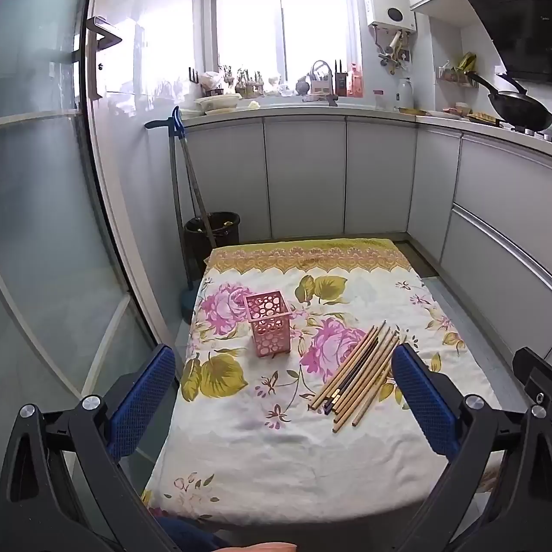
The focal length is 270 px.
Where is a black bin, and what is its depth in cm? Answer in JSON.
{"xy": [226, 227], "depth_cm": 109.6}
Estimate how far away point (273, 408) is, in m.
0.40
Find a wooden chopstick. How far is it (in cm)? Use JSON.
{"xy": [339, 422], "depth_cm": 37.1}
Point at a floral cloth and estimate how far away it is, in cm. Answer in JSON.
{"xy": [245, 453], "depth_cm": 33.1}
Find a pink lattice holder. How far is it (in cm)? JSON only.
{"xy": [269, 337], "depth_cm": 48.5}
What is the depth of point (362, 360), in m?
0.48
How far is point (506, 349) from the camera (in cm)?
69.4
